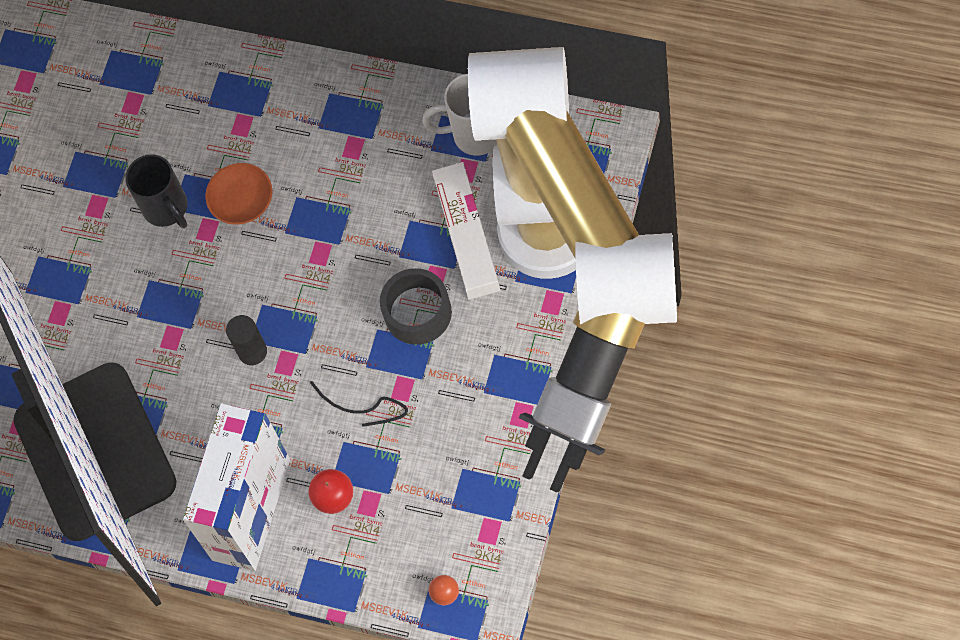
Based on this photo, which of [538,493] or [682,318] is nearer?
[538,493]

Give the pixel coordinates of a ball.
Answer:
[443,590]

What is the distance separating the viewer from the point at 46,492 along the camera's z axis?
332.2 cm

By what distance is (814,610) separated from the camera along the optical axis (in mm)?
3905

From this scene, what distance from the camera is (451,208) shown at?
339.1 centimetres

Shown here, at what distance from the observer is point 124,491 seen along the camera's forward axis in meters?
3.311

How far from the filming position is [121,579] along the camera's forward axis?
404.1 cm

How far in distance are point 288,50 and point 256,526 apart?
74.3 centimetres

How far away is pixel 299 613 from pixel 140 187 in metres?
0.661

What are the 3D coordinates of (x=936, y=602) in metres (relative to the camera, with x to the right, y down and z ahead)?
(0.727, 0.450, 3.890)

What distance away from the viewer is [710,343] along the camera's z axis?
409.2cm

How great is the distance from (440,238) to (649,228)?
540mm

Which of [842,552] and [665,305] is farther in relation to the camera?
[842,552]

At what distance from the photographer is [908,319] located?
4.072 meters

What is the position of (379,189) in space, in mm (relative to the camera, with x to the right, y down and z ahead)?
(-142, -185, 3452)

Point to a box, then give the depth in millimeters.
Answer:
(237,487), 3106 millimeters

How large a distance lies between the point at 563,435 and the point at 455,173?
2.055 feet

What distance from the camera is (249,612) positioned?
3.998 m
